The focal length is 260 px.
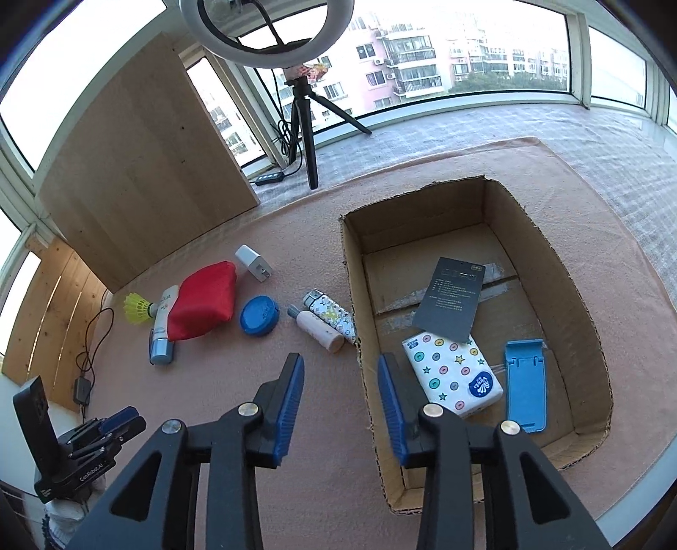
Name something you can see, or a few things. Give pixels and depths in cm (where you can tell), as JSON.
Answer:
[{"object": "patterned lighter", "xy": [330, 315], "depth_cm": 26.2}, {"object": "tissue pack", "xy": [452, 372], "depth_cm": 17.0}, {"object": "blue phone stand", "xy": [525, 387], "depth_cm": 16.1}, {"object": "dark card", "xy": [450, 298], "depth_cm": 21.4}, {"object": "ring light", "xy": [266, 31]}, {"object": "cardboard box", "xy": [353, 296], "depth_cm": 20.2}]

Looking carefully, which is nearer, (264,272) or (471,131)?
(264,272)

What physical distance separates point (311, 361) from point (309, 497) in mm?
136

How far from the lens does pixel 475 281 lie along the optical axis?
8.62 inches

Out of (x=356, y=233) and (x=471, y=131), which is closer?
(x=356, y=233)

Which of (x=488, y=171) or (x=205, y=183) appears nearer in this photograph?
(x=488, y=171)

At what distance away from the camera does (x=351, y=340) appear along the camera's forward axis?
24.3cm

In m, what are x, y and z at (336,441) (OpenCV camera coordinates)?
(-0.003, 0.130, 0.204)

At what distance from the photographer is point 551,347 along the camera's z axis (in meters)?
0.171

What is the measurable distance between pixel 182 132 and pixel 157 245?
26.6 centimetres

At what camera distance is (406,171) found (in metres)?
0.358

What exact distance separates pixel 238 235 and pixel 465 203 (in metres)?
0.352

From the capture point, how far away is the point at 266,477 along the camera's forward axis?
20.2 cm

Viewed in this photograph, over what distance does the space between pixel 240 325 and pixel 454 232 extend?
27.9cm

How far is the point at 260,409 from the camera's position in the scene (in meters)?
0.077

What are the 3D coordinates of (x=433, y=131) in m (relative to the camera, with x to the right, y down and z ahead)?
(0.180, -0.312, 0.409)

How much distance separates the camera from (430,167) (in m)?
0.346

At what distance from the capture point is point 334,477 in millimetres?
187
